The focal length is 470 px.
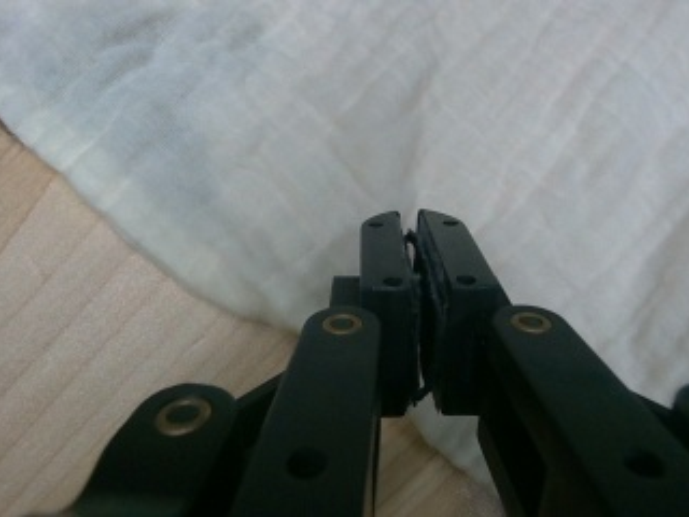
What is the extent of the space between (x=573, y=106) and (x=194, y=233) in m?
0.102

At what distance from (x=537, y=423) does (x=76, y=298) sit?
10.4cm

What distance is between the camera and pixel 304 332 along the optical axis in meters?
0.074

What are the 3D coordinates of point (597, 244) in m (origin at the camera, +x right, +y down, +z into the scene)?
(0.062, -0.003, 0.111)

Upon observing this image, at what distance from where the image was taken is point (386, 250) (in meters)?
0.090

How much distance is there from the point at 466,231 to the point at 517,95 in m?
0.049

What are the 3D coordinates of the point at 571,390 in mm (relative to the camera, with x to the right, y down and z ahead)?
(29, 17, 58)

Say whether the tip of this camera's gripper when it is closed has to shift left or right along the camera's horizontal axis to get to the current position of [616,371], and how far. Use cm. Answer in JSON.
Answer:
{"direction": "right", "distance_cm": 4.6}

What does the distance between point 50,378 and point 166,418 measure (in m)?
0.065

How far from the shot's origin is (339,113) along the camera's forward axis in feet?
0.391

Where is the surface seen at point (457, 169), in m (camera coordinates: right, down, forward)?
(0.029, -0.022, 0.115)

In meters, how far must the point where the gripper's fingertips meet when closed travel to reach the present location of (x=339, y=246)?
0.021

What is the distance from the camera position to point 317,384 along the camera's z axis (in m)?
0.063

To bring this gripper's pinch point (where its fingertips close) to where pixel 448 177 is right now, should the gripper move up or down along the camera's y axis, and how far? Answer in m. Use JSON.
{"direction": "up", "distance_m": 0.027}

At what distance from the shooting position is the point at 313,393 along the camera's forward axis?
6.1cm

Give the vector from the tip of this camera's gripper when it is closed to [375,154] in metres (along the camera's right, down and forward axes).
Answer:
(-0.010, -0.033, 0.005)

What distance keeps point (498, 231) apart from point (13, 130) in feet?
0.406

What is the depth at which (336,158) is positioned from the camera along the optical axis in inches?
4.61

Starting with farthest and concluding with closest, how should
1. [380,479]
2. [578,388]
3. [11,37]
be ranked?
[11,37], [380,479], [578,388]

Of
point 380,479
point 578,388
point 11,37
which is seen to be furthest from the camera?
point 11,37

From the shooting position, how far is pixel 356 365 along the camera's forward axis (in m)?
0.066

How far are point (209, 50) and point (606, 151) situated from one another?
4.18 inches

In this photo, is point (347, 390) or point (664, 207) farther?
point (664, 207)

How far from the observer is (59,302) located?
11.3 centimetres

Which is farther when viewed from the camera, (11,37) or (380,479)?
(11,37)

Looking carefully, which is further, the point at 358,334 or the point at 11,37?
the point at 11,37

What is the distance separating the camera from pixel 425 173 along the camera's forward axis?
4.55 inches
